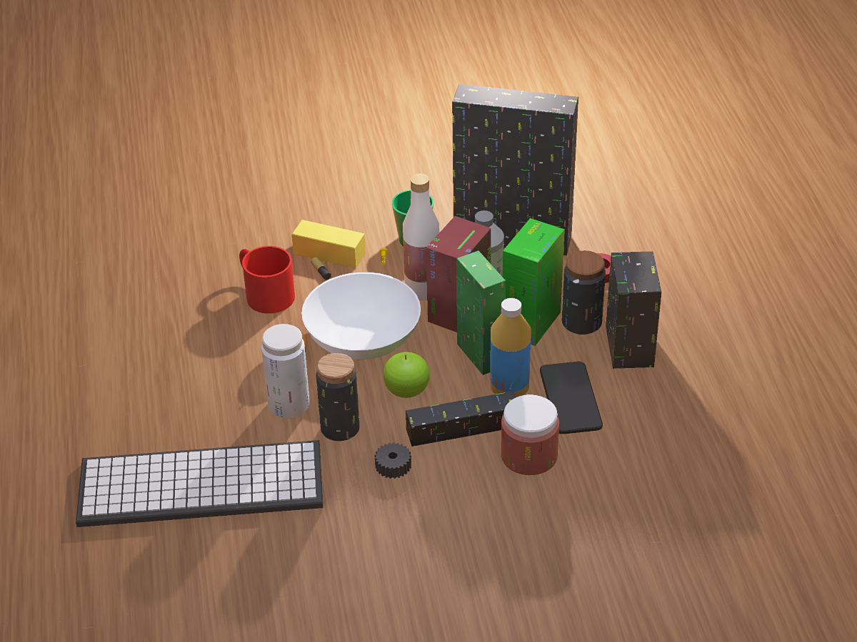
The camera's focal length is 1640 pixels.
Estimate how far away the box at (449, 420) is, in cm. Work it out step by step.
True size ~ 15.1 cm
Edge pixels: (407, 428), (503, 411)
Apparent size = sqrt((503 - 407)**2 + (428 - 411)**2) = 97 px
Distance = focal length * true size / apparent size = 1640 * 15.1 / 97 = 255.3 cm
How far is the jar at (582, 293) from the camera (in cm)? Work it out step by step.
True size ~ 14.0 cm
Edge pixels: (581, 334), (585, 251)
Apparent size = sqrt((585 - 581)**2 + (334 - 251)**2) = 83 px
Distance = focal length * true size / apparent size = 1640 * 14.0 / 83 = 276.6 cm
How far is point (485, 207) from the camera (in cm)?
279.6
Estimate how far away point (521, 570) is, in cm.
230.3
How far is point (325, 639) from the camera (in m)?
2.219
